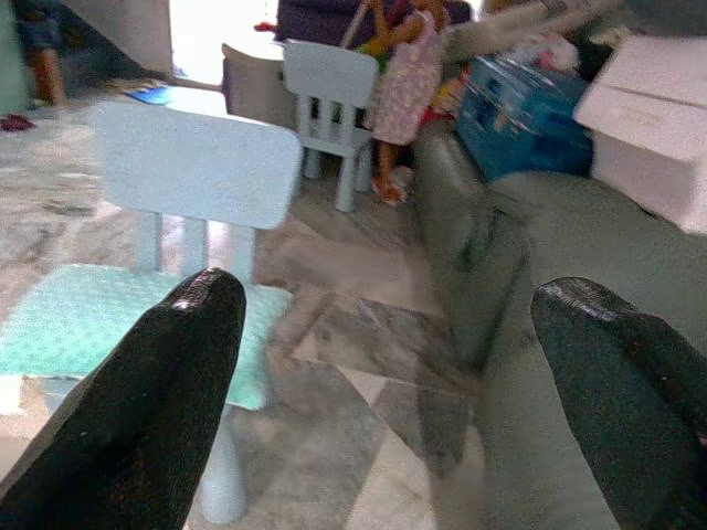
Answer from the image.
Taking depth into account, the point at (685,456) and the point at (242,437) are 1.011 metres apart.
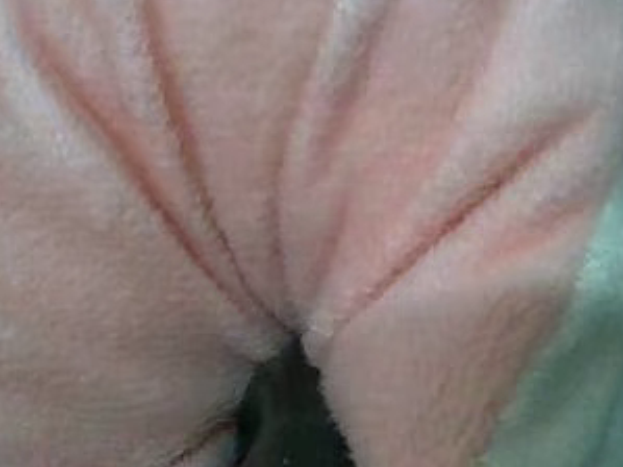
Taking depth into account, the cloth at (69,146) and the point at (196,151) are 0.012 metres apart.
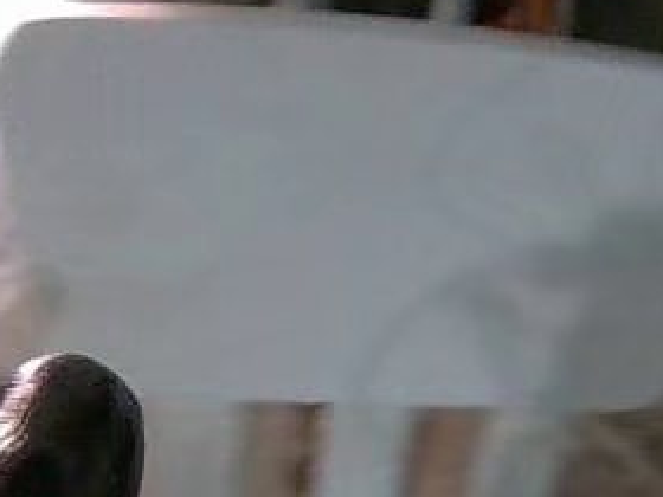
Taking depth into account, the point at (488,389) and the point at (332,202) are 0.135 metres apart.
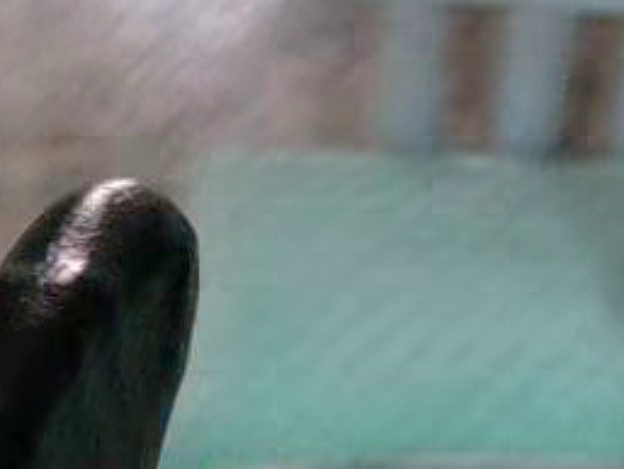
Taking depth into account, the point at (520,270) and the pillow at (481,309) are 0.039 metres apart.
